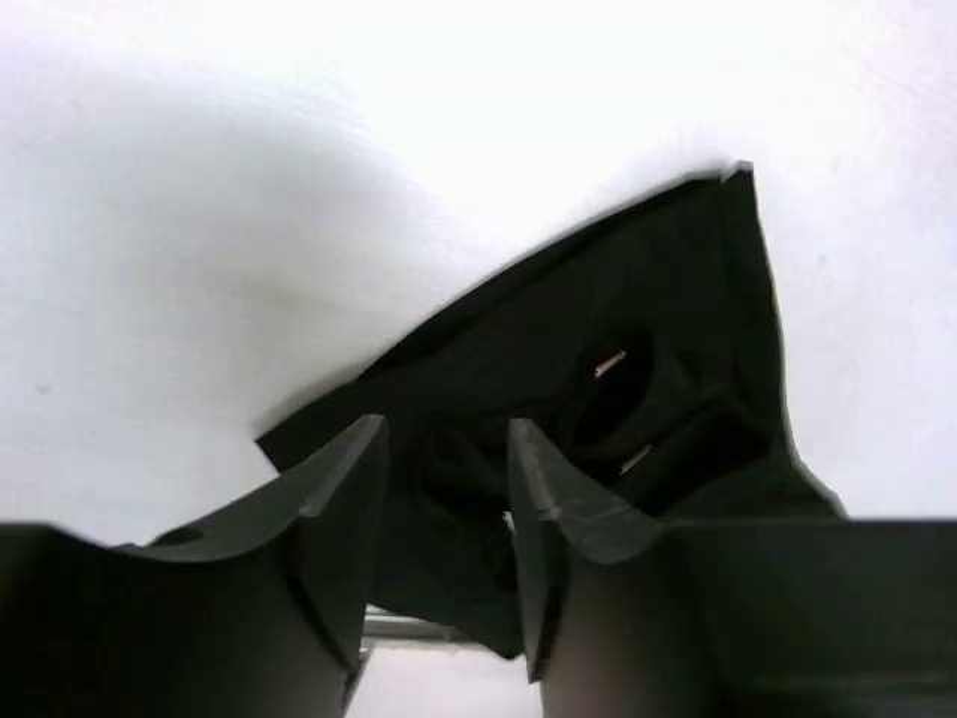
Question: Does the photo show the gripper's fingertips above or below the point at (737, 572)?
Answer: Above

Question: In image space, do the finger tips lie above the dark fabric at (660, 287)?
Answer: No

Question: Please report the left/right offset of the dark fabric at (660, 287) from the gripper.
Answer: 10.0 centimeters right

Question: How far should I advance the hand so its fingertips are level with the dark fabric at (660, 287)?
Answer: Around 13.2 centimeters

